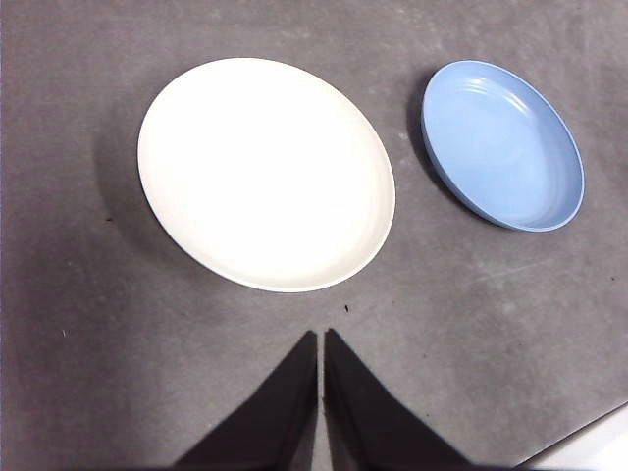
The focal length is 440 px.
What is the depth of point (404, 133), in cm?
44.4
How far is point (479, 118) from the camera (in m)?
0.488
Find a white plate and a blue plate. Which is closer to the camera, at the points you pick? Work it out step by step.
White plate: pixel (266, 172), depth ≈ 36.8 cm
Blue plate: pixel (502, 143), depth ≈ 48.8 cm
Comparison: 36.8 < 48.8
Answer: white plate
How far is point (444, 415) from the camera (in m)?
0.346
